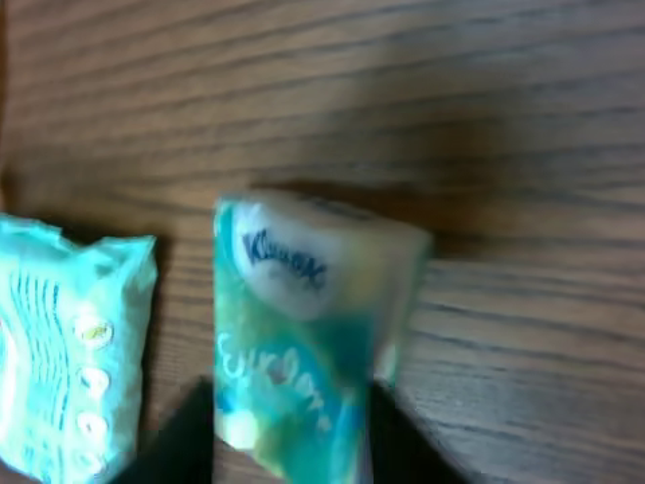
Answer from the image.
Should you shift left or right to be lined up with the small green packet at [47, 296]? Left.
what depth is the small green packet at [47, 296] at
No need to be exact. About 0.13 m from the camera.
